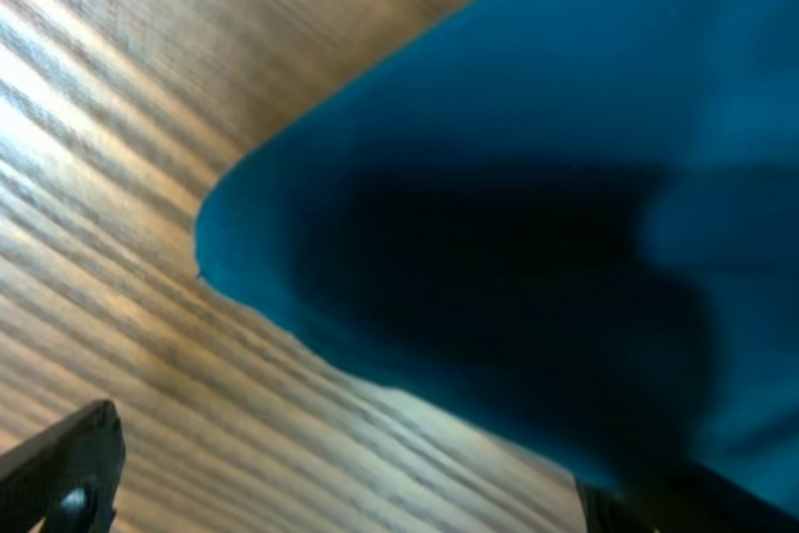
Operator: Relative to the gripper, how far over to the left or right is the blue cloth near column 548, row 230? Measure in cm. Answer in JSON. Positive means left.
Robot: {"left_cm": -3.6}
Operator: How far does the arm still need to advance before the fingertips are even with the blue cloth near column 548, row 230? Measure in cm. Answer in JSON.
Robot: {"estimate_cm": 1.4}
